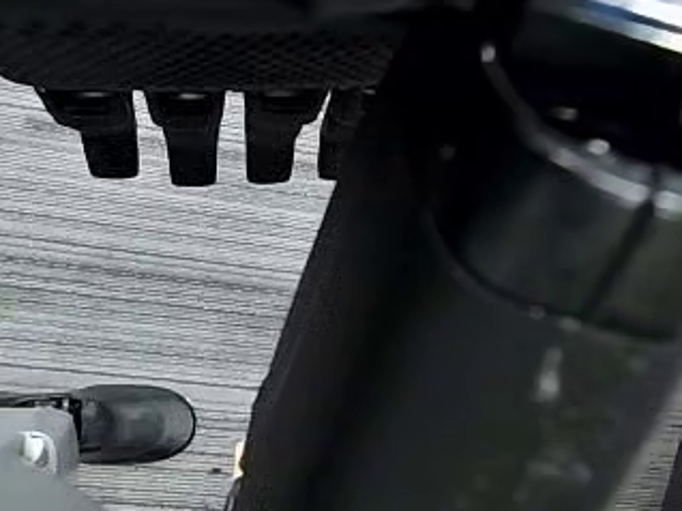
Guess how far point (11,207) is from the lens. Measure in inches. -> 22.3 in
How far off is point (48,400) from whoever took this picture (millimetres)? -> 524 mm
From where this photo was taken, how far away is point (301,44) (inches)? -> 2.9 in
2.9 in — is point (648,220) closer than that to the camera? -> yes
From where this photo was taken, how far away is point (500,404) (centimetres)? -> 5.1 cm
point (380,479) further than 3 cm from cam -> yes
